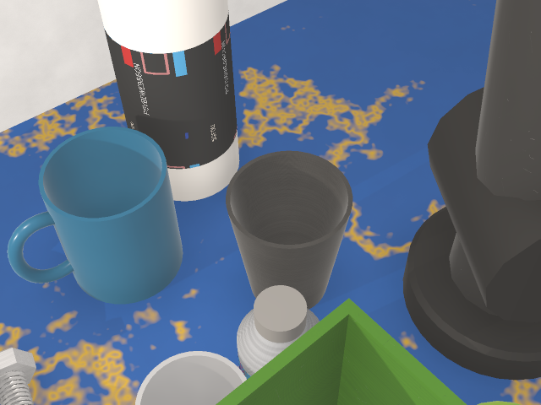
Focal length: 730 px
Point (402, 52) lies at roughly 0.721 m from the camera.
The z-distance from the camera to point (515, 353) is 0.475 m.
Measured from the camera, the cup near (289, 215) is 0.542 m away.
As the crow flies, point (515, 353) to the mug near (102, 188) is 0.320 m.
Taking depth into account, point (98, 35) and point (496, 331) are 0.534 m apart.
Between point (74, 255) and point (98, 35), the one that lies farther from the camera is point (98, 35).
